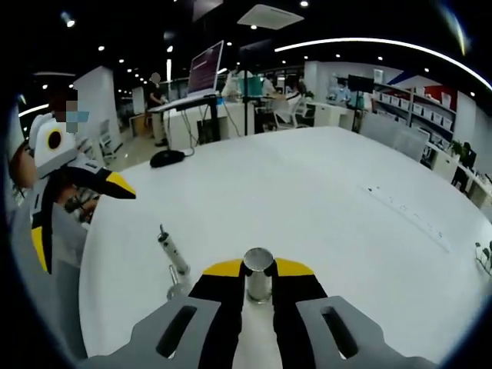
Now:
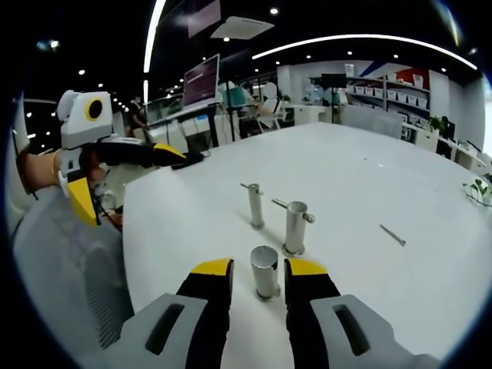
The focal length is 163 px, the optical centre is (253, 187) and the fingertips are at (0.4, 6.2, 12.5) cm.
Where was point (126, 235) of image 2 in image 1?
[90, 234]
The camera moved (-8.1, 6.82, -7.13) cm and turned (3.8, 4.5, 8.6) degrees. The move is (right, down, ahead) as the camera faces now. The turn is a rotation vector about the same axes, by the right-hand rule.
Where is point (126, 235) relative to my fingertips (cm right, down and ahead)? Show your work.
Match in image 1: (90, 234)
Lens distortion: too large to triangulate
Depth by eye: about 21.1 cm
Right of the camera: about -22.2 cm
Down from the camera: about 8.4 cm
From the fingertips = (right, down, depth) - fingertips = (-22.2, 8.4, 21.1) - (0.4, 6.2, 12.5) = (-22.6, 2.2, 8.6) cm
Would closing now pinch that exact spot? no
